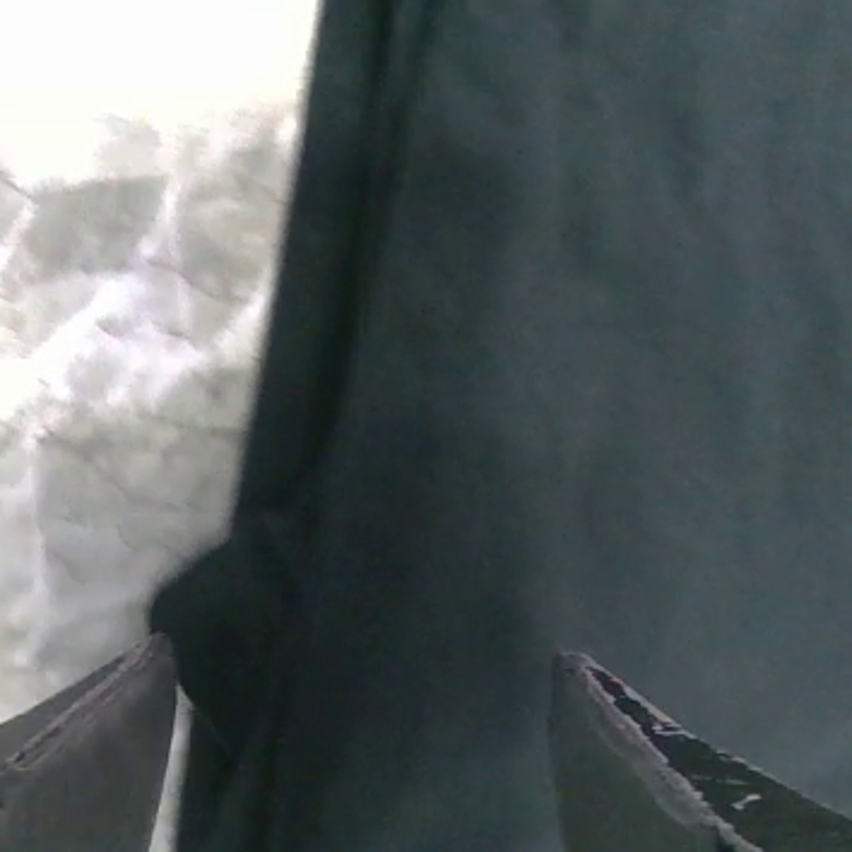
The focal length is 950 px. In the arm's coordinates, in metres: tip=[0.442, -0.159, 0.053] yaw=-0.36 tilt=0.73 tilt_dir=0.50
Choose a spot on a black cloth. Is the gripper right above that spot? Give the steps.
Black cloth: at (720, 340)
Going straight down, the gripper lands at: (301, 618)
Error right in the picture ≈ 0.092 m
Error up in the picture ≈ 0.044 m
Picture right, in the arm's axes = (cos(yaw), sin(yaw)) = (cos(-0.36), sin(-0.36)) = (0.936, -0.352)
Picture up, in the arm's axes = (-sin(yaw), cos(yaw)) = (0.352, 0.936)
Move = error right × picture right + error up × picture up = 0.092 × (0.936, -0.352) + 0.044 × (0.352, 0.936) = (0.102, 0.009) m
Goal = tip + move = (0.442, -0.159) + (0.102, 0.009) = (0.544, -0.150) m
Length of the move = √(0.102² + 0.009²) = 0.102 m
Lined up (within 0.02 m)? 0.102 ≥ 0.02, so no
